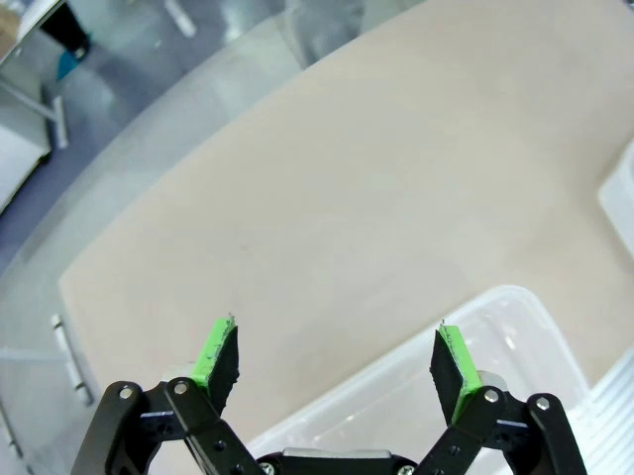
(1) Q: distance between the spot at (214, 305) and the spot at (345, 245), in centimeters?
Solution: 18.2 cm
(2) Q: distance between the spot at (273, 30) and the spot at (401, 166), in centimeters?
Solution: 144.2 cm
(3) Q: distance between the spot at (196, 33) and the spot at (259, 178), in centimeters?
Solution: 161.8 cm
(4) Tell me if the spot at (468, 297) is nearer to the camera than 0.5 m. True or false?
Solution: True
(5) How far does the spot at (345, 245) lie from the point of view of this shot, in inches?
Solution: 16.8 in
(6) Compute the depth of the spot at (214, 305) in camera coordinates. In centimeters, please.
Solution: 44.3 cm
